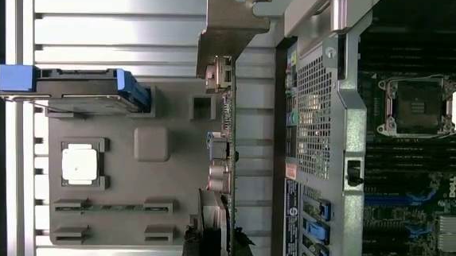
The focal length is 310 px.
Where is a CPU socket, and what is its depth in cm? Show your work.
Pixel: (418, 102)
Edges: (416, 77), (416, 137)
Apparent size = 137 - 77 = 60 px
Physical size: about 7.6 cm
Distance = focal length * physical size / apparent size = 310 * 7.6 / 60 = 39.3 cm
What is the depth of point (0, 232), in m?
1.30
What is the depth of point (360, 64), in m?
0.39
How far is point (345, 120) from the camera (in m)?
0.24
